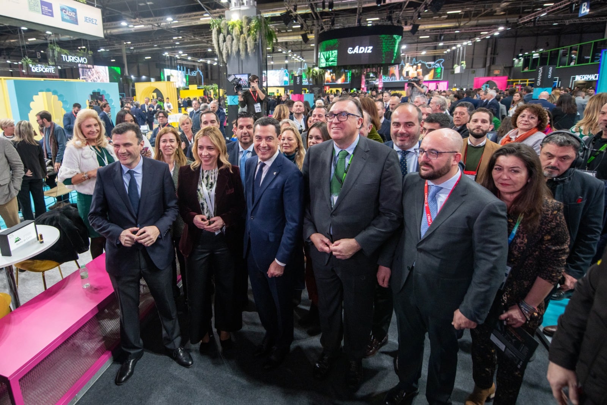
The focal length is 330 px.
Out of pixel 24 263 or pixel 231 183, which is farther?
pixel 24 263

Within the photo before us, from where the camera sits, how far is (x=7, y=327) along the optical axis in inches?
83.0

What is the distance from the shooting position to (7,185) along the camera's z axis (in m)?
3.82

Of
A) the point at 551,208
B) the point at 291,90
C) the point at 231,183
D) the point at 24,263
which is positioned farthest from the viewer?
the point at 291,90

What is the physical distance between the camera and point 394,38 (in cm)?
1182

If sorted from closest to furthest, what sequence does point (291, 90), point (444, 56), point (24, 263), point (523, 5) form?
point (24, 263), point (523, 5), point (291, 90), point (444, 56)

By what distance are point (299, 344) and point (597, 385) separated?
78.4 inches

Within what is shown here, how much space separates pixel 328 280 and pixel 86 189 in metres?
2.33

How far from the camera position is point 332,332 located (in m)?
2.27

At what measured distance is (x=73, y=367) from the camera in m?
2.19

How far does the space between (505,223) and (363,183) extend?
74 centimetres

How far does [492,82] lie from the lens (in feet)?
58.2

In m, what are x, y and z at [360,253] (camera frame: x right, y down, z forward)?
(0.35, 0.31, 2.02)

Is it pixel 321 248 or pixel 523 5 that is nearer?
pixel 321 248

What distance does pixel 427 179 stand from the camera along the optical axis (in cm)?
172

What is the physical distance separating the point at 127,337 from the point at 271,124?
1863 mm

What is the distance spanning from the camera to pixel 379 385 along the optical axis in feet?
7.55

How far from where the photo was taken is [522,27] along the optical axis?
20.7 meters

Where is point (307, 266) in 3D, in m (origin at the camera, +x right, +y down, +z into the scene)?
(0.04, 0.57, 2.93)

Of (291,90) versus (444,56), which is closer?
(291,90)

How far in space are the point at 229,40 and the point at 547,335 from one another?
746 centimetres

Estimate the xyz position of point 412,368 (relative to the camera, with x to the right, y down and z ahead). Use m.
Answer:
(0.68, 1.02, 2.04)

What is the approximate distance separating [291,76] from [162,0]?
8.73m
